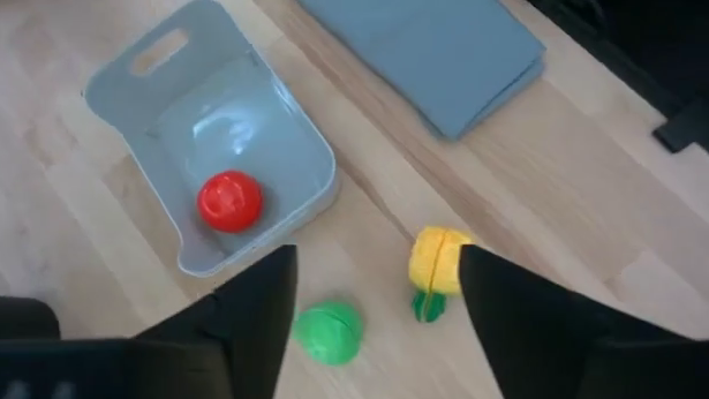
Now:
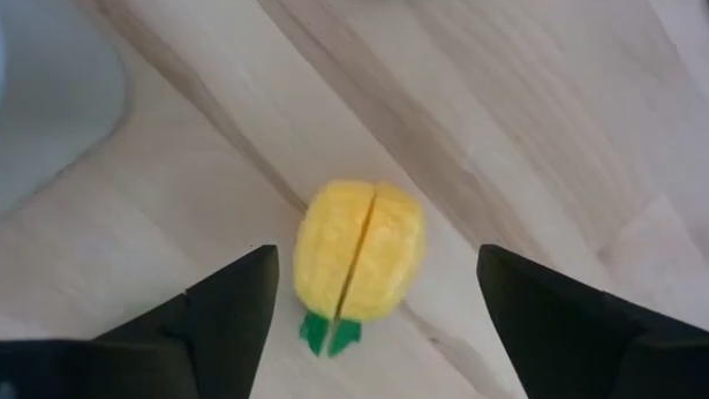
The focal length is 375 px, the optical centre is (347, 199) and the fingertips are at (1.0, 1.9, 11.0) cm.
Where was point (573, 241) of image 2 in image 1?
[583, 272]
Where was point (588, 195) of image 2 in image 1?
[589, 244]
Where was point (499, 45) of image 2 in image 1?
[520, 164]
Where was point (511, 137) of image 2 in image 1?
[532, 211]
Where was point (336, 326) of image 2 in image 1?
[430, 297]
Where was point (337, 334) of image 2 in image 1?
[430, 302]
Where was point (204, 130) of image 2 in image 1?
[370, 206]
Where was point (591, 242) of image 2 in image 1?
[597, 274]
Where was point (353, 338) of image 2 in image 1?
[440, 306]
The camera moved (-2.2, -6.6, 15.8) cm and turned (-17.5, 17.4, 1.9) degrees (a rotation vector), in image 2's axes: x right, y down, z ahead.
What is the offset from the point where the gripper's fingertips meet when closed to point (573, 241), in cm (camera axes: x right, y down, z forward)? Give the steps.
Match in image 1: (583, 272)
Lens distortion: small
Corrected for the turn = (583, 272) rotated by (17.5, -17.4, -1.9) degrees = (444, 149)
Parallax in x = 444 - 573 = -129 px
Pixels from centre = 444 - 347 = 97 px
Depth = (focal length · move right - pixels from centre · move ahead) / parallax = (375 · (-2.2) - 97 · 15.8) / (-129) = (-825 - 1532.6) / (-129) = -2357.6 / (-129) = 18.3 cm
Right of the camera ≈ 11.2 cm
Down from the camera ≈ 2.1 cm
Offset = (right, down, depth) - fingertips = (11.2, 2.1, 18.3) - (1.0, 1.9, 11.0) = (10.2, 0.2, 7.3) cm
Between the fingers? no
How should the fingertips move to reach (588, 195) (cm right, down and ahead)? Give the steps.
Match in image 1: (589, 244)
Lens distortion: small
Corrected for the turn = (589, 244) rotated by (17.5, -17.4, -1.9) degrees = (451, 124)
Parallax in x = 451 - 588 = -137 px
Pixels from centre = 451 - 347 = 104 px
Depth = (focal length · move right - pixels from centre · move ahead) / parallax = (375 · (-2.2) - 104 · 15.8) / (-137) = (-825 - 1643.2) / (-137) = -2468.2 / (-137) = 18.0 cm
Right of the camera = (x - centre x) · depth / focal length = (588 - 347) · 18.0 / 375 = 11.6 cm
Down from the camera = (y - centre y) · depth / focal length = (195 - 199) · 18.0 / 375 = -0.2 cm
Offset = (right, down, depth) - fingertips = (11.6, -0.2, 18.0) - (1.0, 1.9, 11.0) = (10.6, -2.1, 7.0) cm
Between the fingers? no
